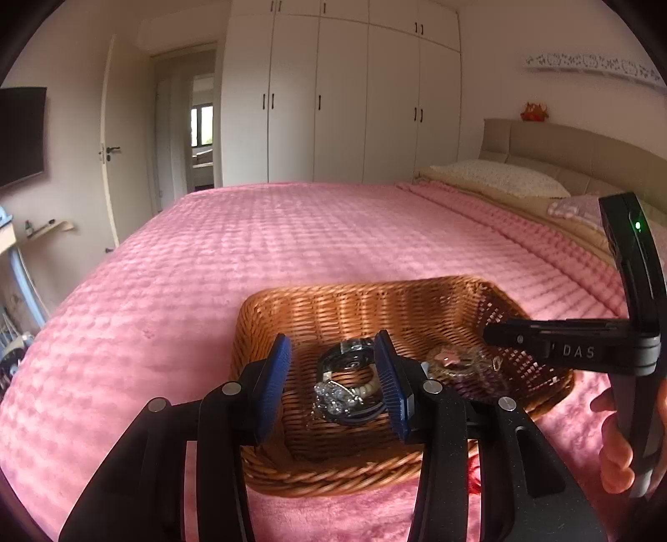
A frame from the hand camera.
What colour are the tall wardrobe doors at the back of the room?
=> White
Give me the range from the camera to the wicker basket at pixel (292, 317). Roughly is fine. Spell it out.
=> Ten inches.
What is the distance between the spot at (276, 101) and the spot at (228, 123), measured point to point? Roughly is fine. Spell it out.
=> Fifteen inches.
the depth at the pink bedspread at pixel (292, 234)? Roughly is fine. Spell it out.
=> Twenty-two inches.
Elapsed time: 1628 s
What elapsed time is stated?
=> 1628 s
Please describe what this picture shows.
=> The picture shows a bedroom in which black gripper jaws with blue inner pads are positioned before a wicker basket holding jewellery-like items on a bed with a pink cover, while a hand holds another black device at the right.
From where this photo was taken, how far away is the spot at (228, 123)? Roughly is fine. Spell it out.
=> Sixty inches.
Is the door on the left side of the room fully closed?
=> No, it is open.
